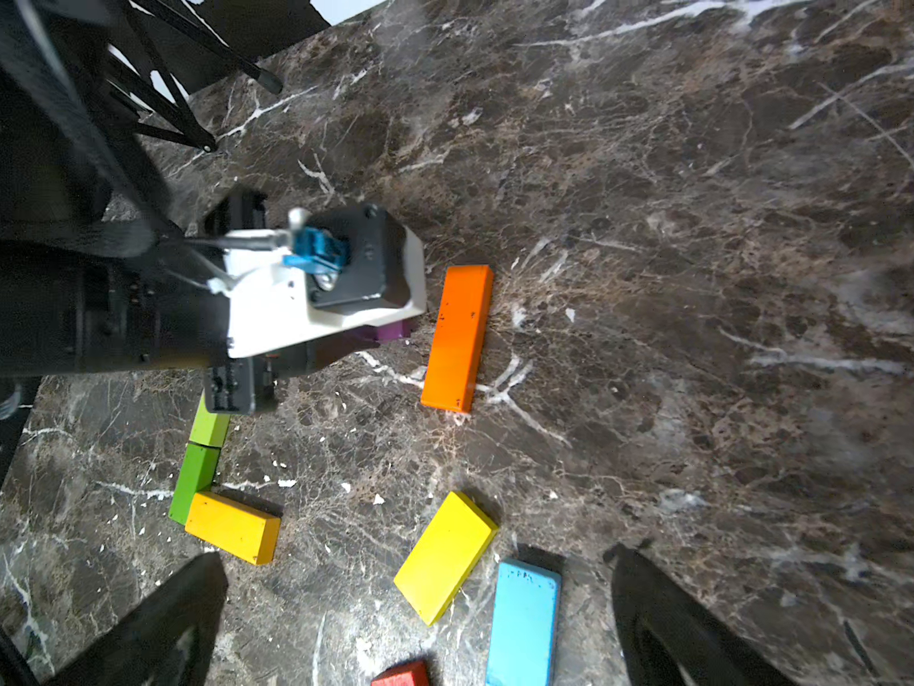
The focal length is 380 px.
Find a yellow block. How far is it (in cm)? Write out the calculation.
Position in the image: (458, 534)
Edge pixels: (411, 605), (476, 507)
Size in the image = sqrt((476 - 411)^2 + (605 - 507)^2) = 118 px
Physical size: about 6.3 cm
Depth = focal length * physical size / size in the image = 380 * 6.3 / 118 = 20.3 cm
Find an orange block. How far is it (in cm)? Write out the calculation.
Position in the image: (466, 294)
Edge pixels: (444, 409), (472, 266)
Size in the image = sqrt((472 - 444)^2 + (409 - 266)^2) = 146 px
Physical size: about 8.8 cm
Depth = focal length * physical size / size in the image = 380 * 8.8 / 146 = 22.9 cm
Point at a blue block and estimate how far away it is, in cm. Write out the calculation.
Position in the image: (527, 589)
Edge pixels: (493, 622), (554, 628)
Size in the image = sqrt((554 - 493)^2 + (628 - 622)^2) = 61 px
Physical size: about 2.9 cm
Depth = focal length * physical size / size in the image = 380 * 2.9 / 61 = 18.1 cm
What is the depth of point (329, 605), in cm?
25.3
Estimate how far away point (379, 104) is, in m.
0.362
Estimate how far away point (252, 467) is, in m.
0.321
